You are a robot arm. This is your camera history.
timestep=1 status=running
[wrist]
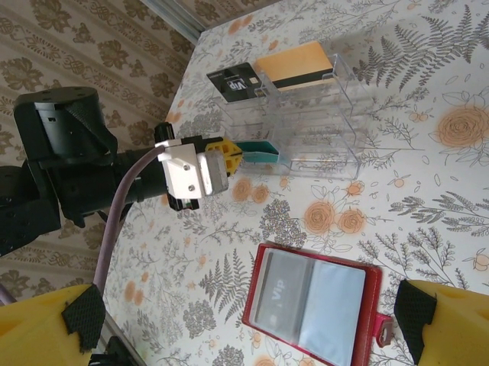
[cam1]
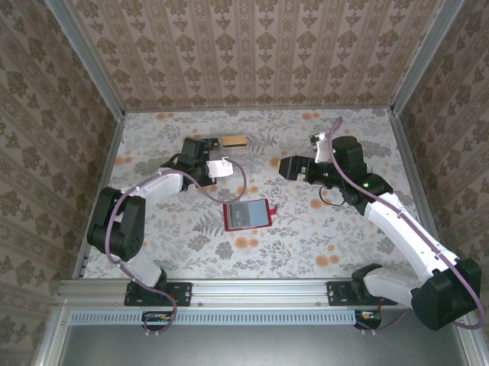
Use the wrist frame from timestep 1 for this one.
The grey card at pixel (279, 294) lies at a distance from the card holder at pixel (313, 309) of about 47 millimetres.
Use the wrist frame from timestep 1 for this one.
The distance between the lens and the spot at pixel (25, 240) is 271 millimetres.
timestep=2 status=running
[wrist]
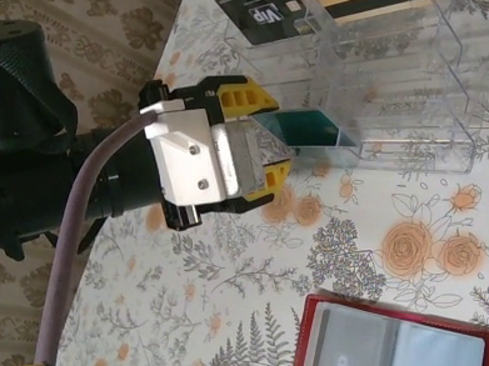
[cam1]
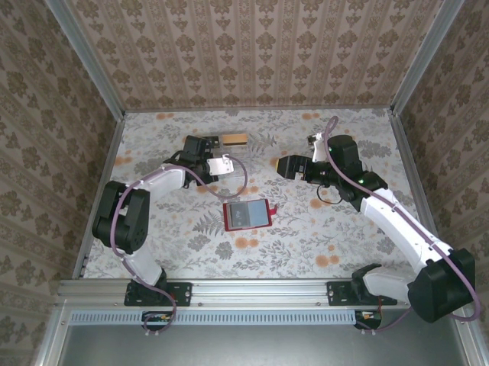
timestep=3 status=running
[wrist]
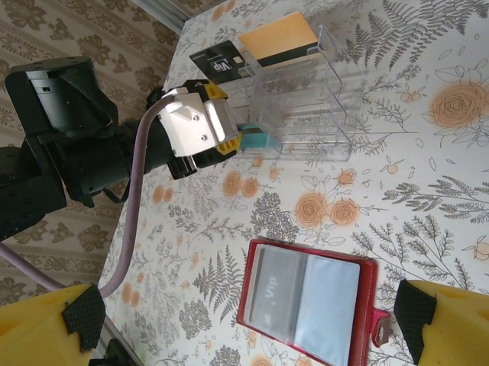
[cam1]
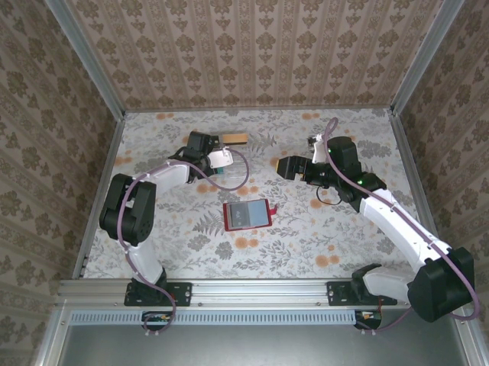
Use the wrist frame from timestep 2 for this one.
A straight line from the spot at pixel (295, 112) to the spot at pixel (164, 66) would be 384 millimetres long.
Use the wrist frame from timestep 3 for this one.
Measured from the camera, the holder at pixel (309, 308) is 300 millimetres away.
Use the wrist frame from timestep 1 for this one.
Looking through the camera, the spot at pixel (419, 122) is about 318 millimetres away.
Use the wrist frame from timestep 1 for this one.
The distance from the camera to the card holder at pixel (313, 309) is 318 millimetres.
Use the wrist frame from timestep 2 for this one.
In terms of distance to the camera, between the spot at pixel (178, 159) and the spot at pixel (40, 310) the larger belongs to the spot at pixel (40, 310).
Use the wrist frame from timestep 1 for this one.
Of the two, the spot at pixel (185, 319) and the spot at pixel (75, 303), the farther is the spot at pixel (185, 319).
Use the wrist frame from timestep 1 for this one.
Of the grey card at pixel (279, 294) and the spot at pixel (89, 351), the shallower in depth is the spot at pixel (89, 351).
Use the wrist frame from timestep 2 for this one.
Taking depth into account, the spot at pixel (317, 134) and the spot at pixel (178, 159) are 166 millimetres apart.
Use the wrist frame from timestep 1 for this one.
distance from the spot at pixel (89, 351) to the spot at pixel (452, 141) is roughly 334 millimetres
